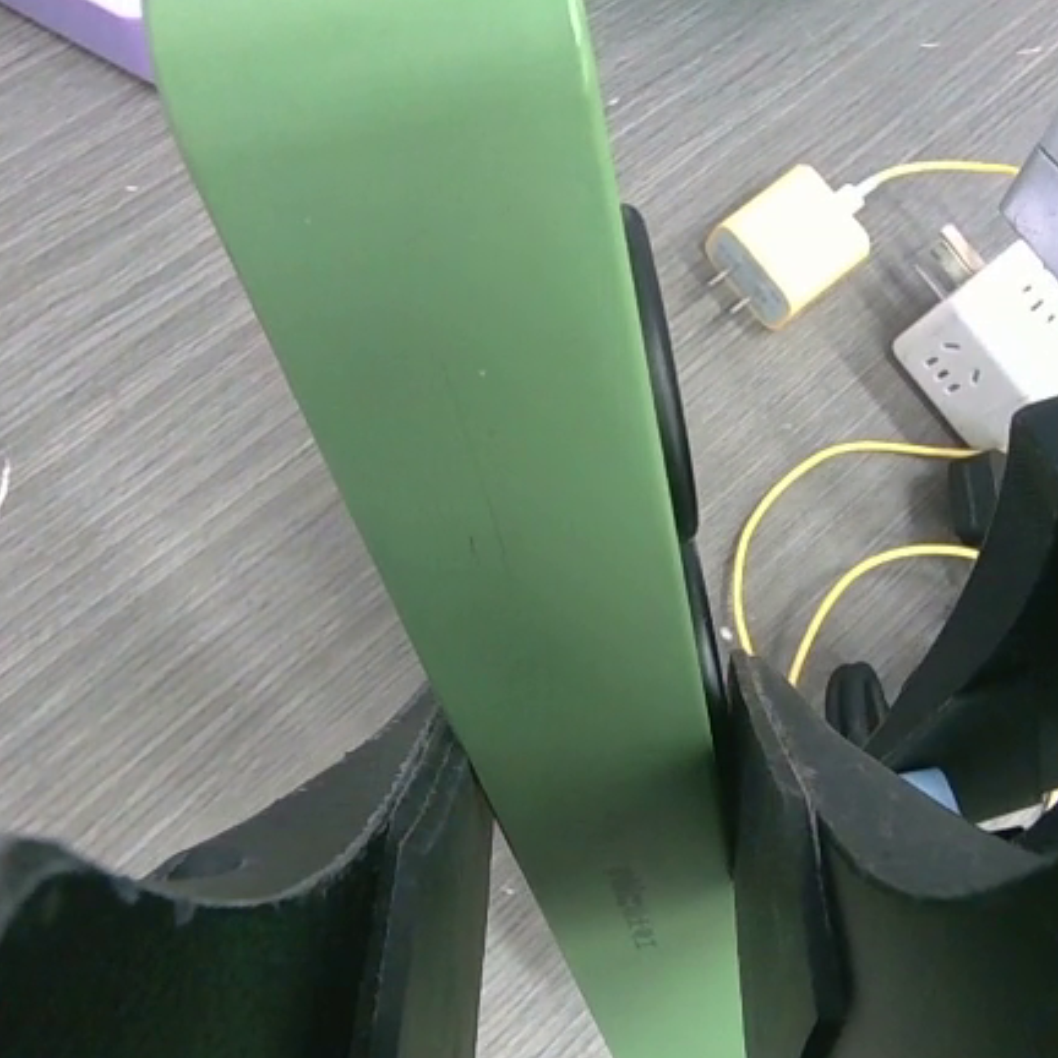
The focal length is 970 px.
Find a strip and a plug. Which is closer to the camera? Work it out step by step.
Strip: pixel (393, 138), depth: about 6.8 cm
Plug: pixel (784, 248), depth: about 34.0 cm
Depths: 6.8 < 34.0
Closer to the camera: strip
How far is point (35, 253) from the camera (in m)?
0.310
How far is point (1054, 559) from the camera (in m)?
0.162
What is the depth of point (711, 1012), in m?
0.166
